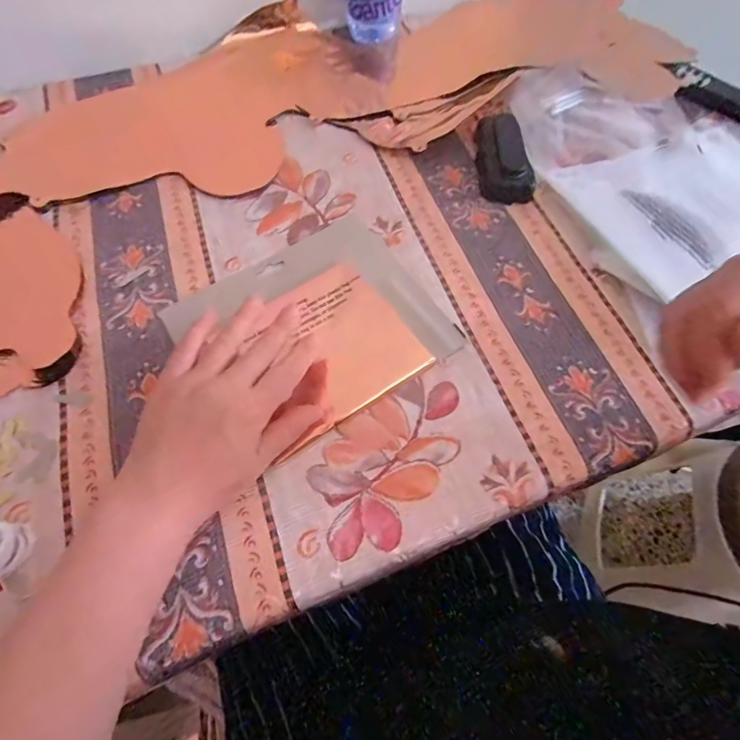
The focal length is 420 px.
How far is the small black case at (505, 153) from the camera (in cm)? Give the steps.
Opposite edges: (496, 114), (511, 205)
Real span ≈ 9.1 cm
Span in pixels = √((511 − 496)² + (205 − 114)²) = 92 px
Depth = focal length × real span ÷ span in pixels = 420 × 9.1 ÷ 92 = 41.5 cm
